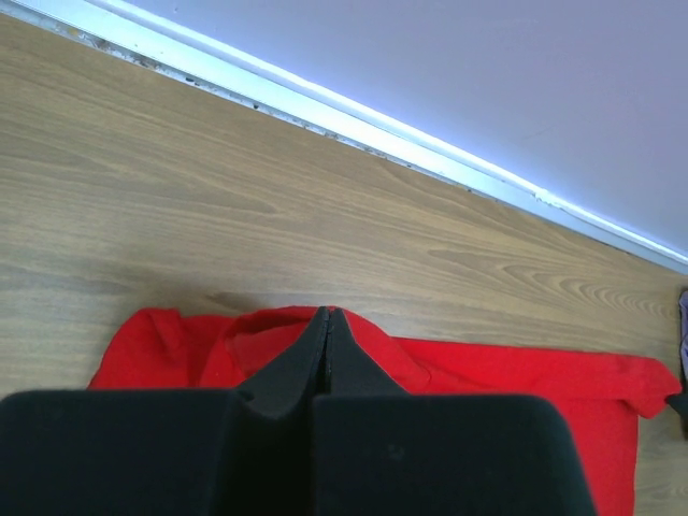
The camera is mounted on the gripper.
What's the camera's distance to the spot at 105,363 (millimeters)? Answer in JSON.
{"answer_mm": 259}

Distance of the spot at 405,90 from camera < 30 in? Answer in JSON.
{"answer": true}

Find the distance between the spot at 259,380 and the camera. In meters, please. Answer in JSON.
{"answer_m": 0.083}

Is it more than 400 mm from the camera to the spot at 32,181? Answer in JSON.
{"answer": false}

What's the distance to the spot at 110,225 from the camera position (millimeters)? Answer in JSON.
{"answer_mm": 269}

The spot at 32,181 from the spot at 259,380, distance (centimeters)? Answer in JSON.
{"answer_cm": 25.1}

